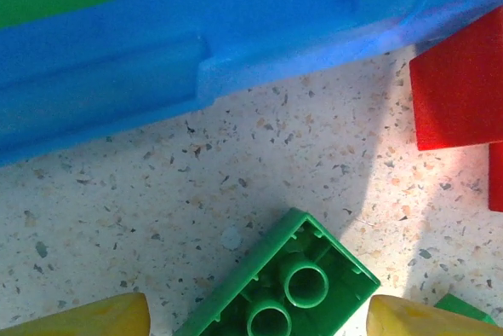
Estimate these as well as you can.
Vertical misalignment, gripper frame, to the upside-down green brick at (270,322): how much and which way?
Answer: Down by 1.3 cm.
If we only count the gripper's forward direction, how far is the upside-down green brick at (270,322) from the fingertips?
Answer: 0.8 cm.
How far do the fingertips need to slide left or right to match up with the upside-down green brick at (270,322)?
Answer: Right by 0.4 cm.
